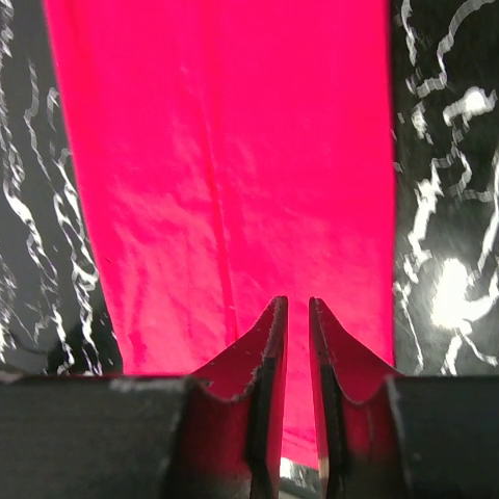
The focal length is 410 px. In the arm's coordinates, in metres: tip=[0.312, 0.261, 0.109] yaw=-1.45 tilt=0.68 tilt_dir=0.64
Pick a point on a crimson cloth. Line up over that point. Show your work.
Crimson cloth: pixel (229, 120)
Where the gripper would land: (360, 243)
Offset right in the image ≈ -0.077 m
Offset up in the image ≈ 0.069 m
Image right, in the arm's axes = (cos(yaw), sin(yaw)) = (cos(-1.45), sin(-1.45)) = (0.121, -0.993)
Image up, in the arm's axes = (-sin(yaw), cos(yaw)) = (0.993, 0.121)
Move = offset right × image right + offset up × image up = -0.077 × (0.121, -0.993) + 0.069 × (0.993, 0.121) = (0.059, 0.085) m
Goal = tip + move = (0.312, 0.261) + (0.059, 0.085) = (0.371, 0.346) m
Distance to move = √(0.059² + 0.085²) = 0.103 m
Lined up already (within 0.02 m)? 0.103 ≥ 0.02, so no
